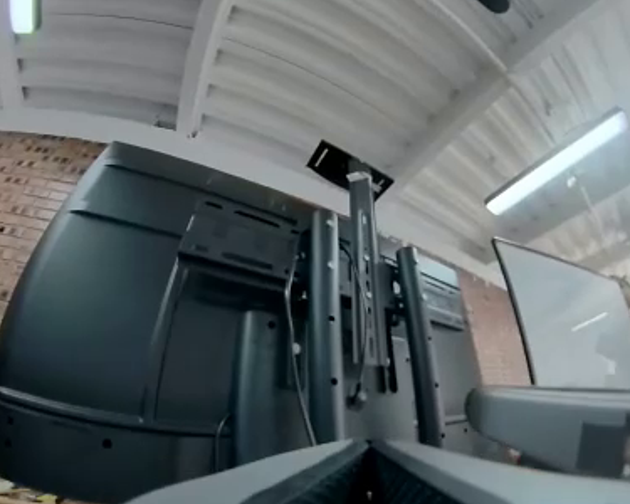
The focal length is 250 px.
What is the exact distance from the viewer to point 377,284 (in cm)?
47.0

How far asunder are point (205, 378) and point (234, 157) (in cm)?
148.3

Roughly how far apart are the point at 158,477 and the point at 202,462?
0.06m

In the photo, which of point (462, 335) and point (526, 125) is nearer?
point (462, 335)

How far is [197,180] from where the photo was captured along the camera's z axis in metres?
0.54

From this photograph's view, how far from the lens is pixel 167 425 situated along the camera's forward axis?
0.26m

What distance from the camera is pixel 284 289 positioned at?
397mm

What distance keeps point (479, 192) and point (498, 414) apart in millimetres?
2346

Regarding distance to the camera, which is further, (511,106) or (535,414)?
(511,106)

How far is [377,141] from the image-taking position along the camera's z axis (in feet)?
5.55

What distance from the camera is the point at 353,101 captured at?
4.884 feet

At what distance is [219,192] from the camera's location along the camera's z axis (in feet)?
1.78

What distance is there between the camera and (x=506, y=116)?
138.1 cm

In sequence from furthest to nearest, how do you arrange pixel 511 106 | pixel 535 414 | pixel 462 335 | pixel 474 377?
1. pixel 511 106
2. pixel 462 335
3. pixel 474 377
4. pixel 535 414

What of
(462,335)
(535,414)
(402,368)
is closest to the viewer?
(535,414)

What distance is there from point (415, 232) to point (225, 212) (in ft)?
6.22

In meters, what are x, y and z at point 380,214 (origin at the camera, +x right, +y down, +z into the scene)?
(0.491, -0.300, 1.921)

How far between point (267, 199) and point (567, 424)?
616mm

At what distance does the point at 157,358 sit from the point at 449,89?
6.030 ft

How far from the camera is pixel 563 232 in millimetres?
2120

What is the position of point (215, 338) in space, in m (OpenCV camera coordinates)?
(-0.154, 0.125, 0.362)

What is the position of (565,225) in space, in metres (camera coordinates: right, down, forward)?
(2.661, -0.462, 2.034)

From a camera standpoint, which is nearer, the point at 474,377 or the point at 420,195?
the point at 474,377
